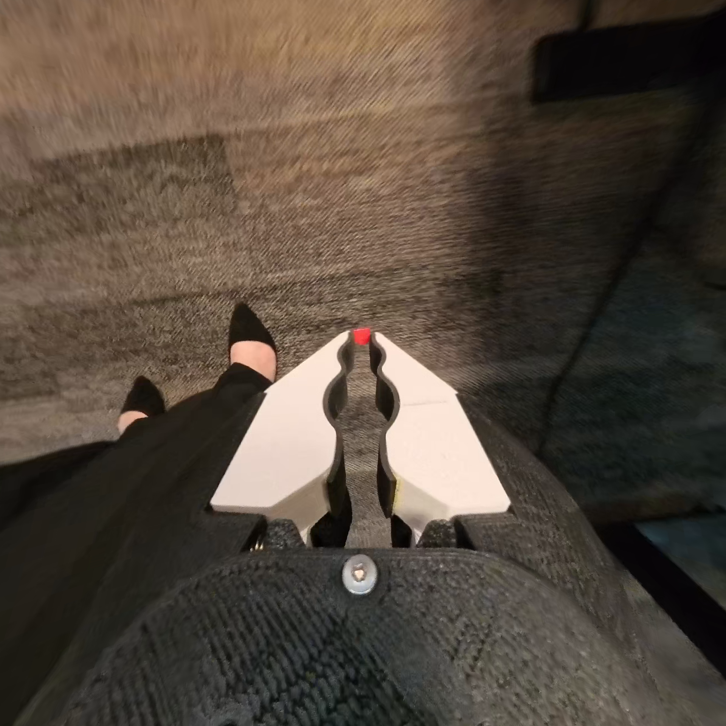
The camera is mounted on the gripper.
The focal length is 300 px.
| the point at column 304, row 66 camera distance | 52.2 centimeters |
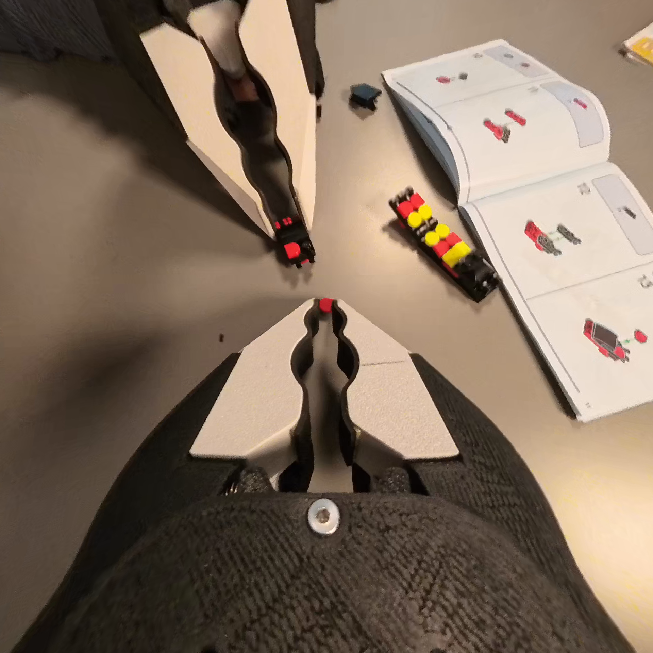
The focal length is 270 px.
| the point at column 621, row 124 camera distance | 18.7 centimeters |
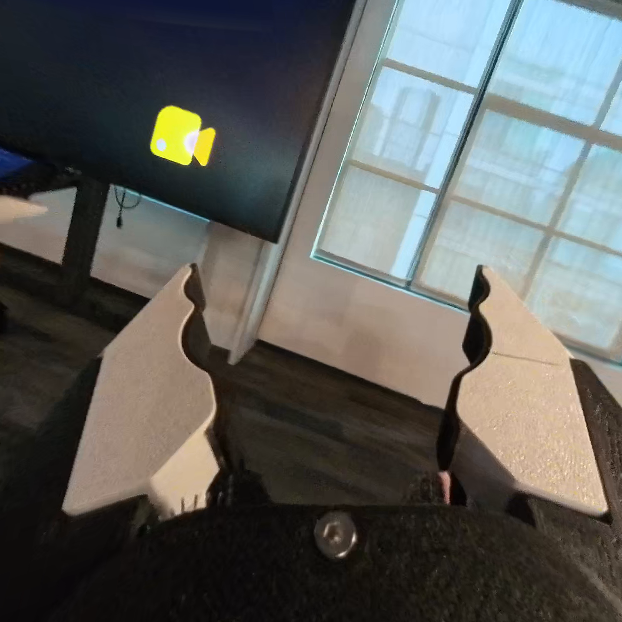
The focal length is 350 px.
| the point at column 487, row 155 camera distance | 219.6 centimeters |
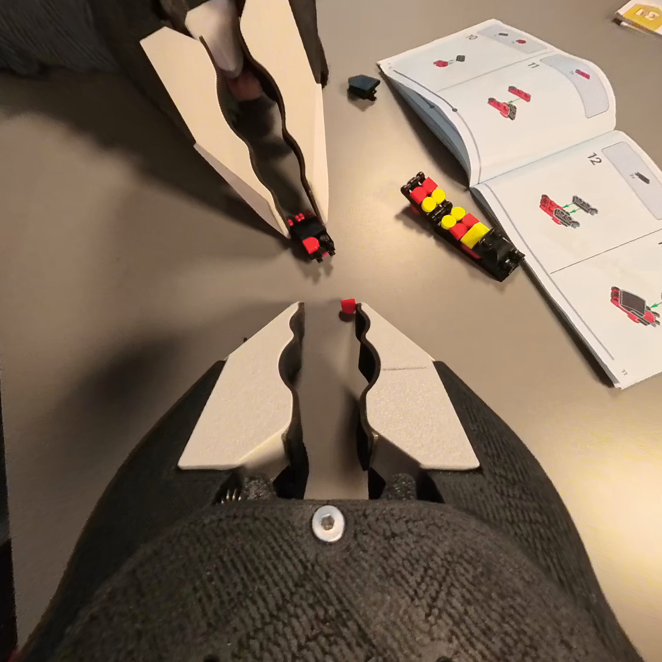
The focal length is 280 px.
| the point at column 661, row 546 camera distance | 11.6 centimeters |
